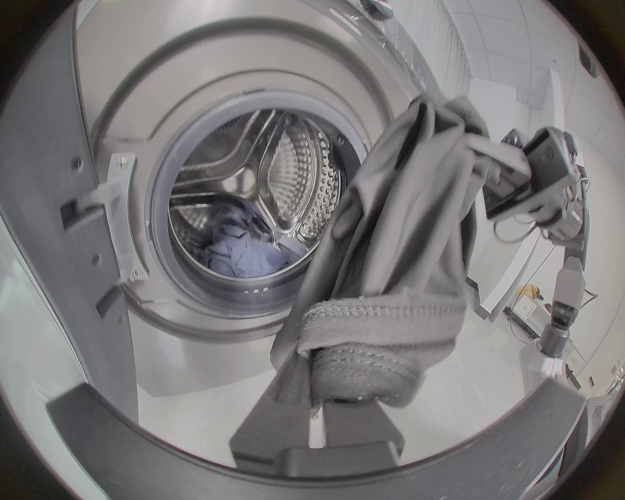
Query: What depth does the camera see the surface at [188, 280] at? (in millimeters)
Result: 175 mm.
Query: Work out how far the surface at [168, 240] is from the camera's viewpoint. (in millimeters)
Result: 139 mm.
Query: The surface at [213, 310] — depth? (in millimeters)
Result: 214 mm.
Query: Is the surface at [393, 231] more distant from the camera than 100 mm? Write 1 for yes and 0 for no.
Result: 0
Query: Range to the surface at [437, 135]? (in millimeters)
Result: 79 mm.
